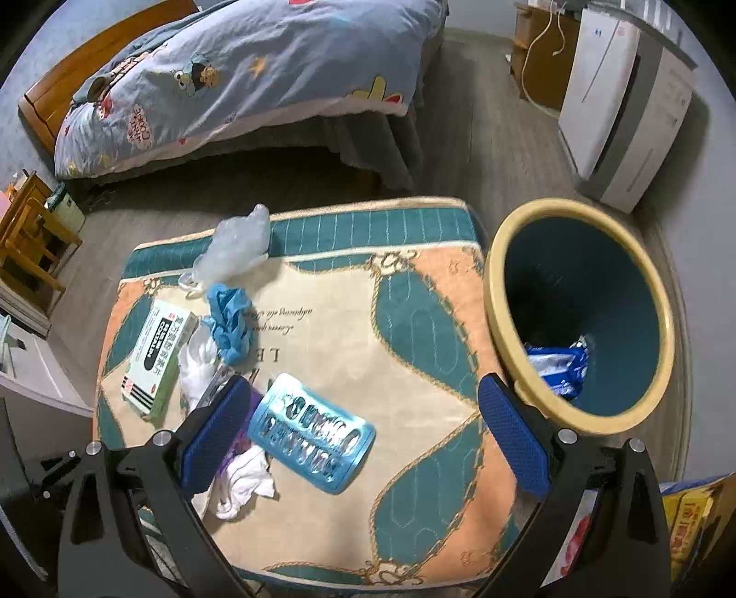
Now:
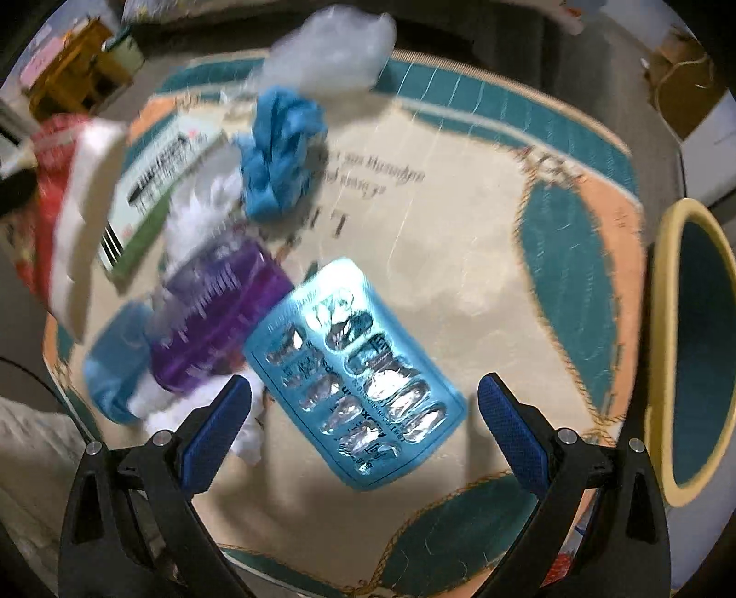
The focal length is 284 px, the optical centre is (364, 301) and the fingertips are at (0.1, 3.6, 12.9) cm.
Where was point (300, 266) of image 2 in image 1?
[263, 384]
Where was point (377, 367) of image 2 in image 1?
[315, 422]
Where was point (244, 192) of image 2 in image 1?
[219, 351]
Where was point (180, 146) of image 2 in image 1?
[168, 326]
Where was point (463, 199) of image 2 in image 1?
[338, 312]
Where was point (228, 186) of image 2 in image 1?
[209, 349]
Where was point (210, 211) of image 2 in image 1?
[204, 366]
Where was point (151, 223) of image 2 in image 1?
[166, 380]
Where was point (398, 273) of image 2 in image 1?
[312, 370]
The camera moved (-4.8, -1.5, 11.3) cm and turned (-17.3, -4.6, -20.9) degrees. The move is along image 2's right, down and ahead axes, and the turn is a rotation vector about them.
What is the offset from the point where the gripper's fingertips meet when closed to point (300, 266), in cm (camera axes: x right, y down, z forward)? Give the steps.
In image 1: (263, 384)
Lens distortion: too large to triangulate
Depth by eye ≈ 14.4 cm
Right of the camera = (x − centre x) × depth / focal length = (300 − 364) × 14.4 / 284 = -3.2 cm
Down from the camera = (y − centre y) × depth / focal length = (266 − 301) × 14.4 / 284 = -1.8 cm
From the fingertips = (right, down, depth) − fingertips = (-3.2, -1.8, 14.4) − (0.1, 3.6, 12.9) = (-3.3, -5.4, 1.5) cm
Between the fingers? no
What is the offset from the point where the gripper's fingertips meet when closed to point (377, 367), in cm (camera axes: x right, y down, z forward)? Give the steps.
In image 1: (315, 422)
Lens distortion: too large to triangulate
Depth by eye ≈ 12.0 cm
Right of the camera = (x − centre x) × depth / focal length = (377 − 364) × 12.0 / 284 = 0.5 cm
Down from the camera = (y − centre y) × depth / focal length = (367 − 301) × 12.0 / 284 = 2.8 cm
From the fingertips = (right, down, depth) − fingertips = (0.5, 2.8, 12.0) − (0.1, 3.6, 12.9) = (0.4, -0.8, -0.9) cm
Between the fingers? yes
